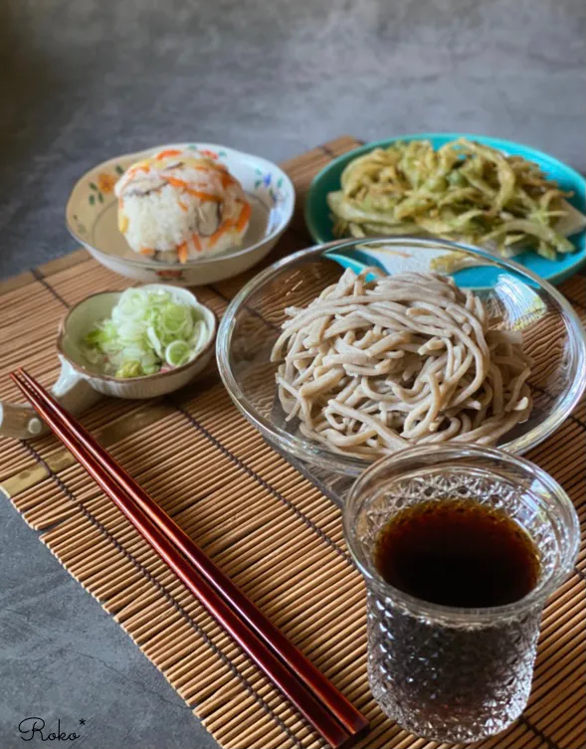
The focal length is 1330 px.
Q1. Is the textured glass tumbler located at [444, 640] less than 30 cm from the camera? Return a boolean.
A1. false

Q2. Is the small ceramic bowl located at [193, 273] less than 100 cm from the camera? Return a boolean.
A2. true

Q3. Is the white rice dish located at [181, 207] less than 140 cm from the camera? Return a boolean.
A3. true

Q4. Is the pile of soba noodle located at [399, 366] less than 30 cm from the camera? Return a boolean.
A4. false

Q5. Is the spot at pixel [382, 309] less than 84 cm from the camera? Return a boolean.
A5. true

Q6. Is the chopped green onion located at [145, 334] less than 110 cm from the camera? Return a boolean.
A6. true

